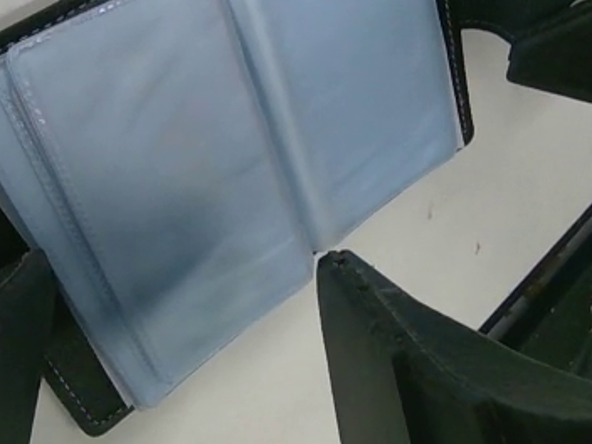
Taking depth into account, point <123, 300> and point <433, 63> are 117 mm apart.
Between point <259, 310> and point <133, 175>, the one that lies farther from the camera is point <259, 310>.
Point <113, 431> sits 183 mm from the camera.
